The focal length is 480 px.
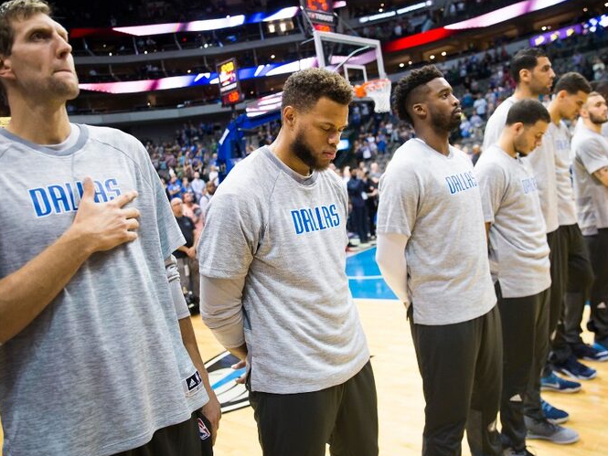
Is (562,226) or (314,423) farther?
(562,226)

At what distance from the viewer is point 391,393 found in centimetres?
371

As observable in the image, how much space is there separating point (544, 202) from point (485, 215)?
0.69m

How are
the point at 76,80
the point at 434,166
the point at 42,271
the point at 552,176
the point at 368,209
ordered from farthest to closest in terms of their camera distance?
1. the point at 368,209
2. the point at 552,176
3. the point at 434,166
4. the point at 76,80
5. the point at 42,271

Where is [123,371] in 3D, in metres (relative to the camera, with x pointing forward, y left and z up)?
(1.23, 0.46, -0.37)

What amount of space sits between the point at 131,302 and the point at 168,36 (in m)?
36.8

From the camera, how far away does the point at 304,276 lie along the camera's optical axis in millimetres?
1744

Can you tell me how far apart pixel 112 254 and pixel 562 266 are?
2.97 meters

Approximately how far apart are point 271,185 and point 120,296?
2.37 ft

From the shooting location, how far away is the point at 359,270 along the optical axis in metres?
8.58

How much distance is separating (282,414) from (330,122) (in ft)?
3.52

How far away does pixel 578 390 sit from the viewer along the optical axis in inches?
137

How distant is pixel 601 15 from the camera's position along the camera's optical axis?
2591 centimetres

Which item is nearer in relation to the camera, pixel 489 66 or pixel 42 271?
pixel 42 271

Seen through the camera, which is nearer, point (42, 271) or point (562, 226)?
point (42, 271)

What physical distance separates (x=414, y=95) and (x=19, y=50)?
1736mm

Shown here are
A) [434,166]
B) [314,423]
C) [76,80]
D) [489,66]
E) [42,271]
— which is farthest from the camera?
[489,66]

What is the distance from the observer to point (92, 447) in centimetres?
118

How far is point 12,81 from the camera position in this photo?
1.27 m

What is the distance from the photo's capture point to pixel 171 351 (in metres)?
1.36

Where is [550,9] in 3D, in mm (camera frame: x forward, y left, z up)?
(27418, -13805, 12243)

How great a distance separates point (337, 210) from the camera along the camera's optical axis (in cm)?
196

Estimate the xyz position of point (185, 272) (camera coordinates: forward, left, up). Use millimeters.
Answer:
(7309, 1806, -678)
